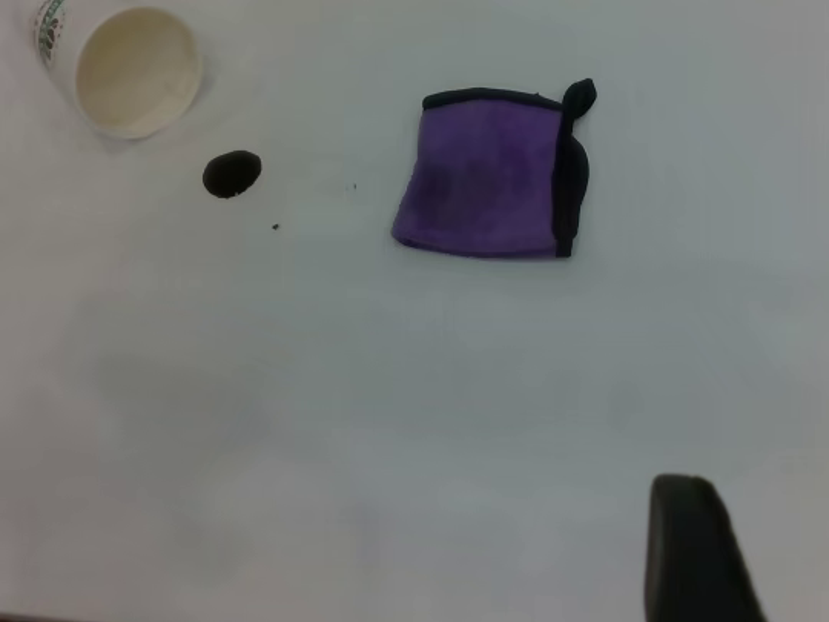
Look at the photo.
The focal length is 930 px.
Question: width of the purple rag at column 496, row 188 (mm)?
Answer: 108 mm

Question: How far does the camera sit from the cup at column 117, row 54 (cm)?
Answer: 58.9 cm

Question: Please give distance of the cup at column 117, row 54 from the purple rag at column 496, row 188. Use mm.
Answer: 251 mm

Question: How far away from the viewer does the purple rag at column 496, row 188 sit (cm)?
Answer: 58.5 cm

